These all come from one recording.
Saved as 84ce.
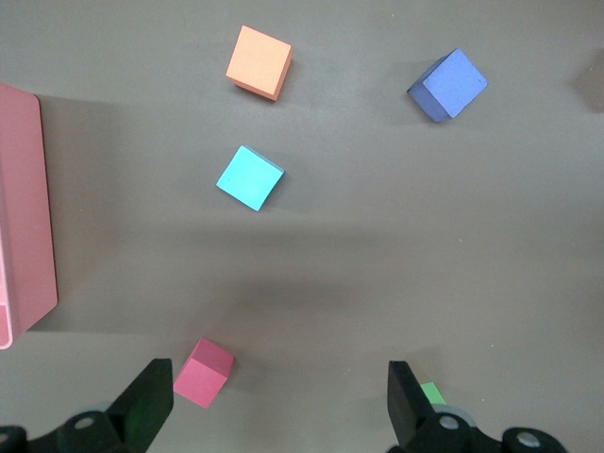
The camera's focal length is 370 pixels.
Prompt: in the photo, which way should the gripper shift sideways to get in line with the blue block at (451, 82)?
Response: Right

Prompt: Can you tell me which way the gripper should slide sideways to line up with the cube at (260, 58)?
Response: Left

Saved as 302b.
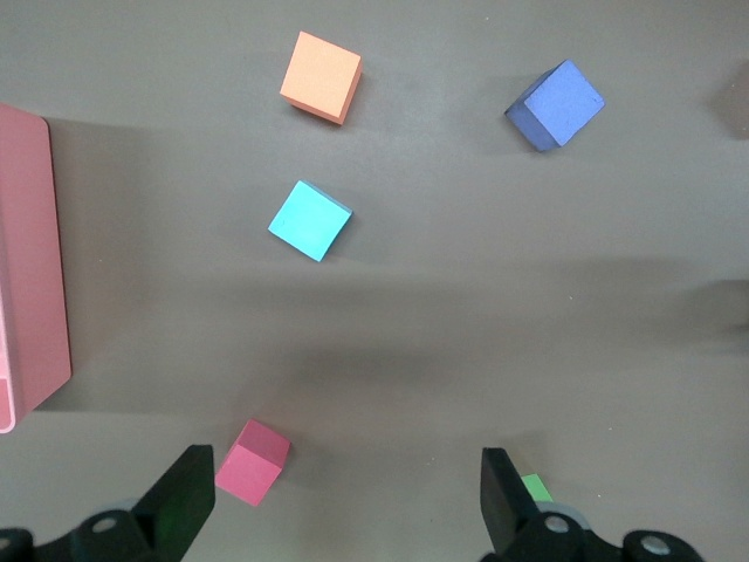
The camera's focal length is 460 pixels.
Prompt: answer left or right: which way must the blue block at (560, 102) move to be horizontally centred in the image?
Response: Left

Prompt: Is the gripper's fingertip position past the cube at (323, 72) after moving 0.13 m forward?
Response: No

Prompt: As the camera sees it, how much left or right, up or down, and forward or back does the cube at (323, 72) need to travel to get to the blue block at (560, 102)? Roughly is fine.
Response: 0.23 m right, 0.02 m down, 0.01 m forward

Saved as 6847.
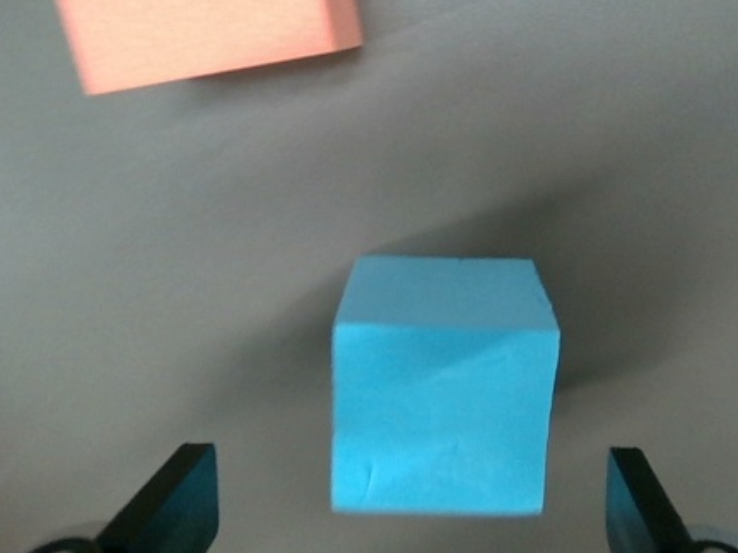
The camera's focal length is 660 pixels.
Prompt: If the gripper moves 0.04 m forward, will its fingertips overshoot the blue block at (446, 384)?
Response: Yes

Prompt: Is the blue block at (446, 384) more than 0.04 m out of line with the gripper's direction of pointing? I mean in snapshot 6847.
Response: No

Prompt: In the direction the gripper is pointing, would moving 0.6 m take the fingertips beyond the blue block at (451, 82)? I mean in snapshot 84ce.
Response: Yes

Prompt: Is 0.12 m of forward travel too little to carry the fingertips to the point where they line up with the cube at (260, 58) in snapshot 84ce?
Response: Yes

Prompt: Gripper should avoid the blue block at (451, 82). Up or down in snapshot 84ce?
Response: Down

